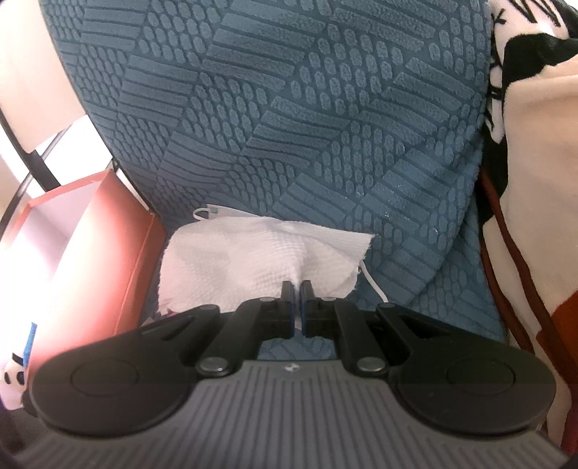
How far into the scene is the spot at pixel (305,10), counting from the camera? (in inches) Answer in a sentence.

The distance from the camera to the spot at pixel (305,10) is 5.2 in.

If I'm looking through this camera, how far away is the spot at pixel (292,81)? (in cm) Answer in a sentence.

In this image, the depth of the spot at pixel (292,81) is roughly 17.5 cm.

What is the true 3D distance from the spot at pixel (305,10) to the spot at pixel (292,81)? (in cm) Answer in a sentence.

A string stretched from the spot at pixel (305,10) to the spot at pixel (292,81) would measure 5.5 cm.

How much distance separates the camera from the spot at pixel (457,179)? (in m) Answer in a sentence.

Along the camera's viewing axis, the spot at pixel (457,179) is 0.195 m out.

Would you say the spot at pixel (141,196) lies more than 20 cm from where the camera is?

Yep

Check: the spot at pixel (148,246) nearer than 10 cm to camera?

Nope

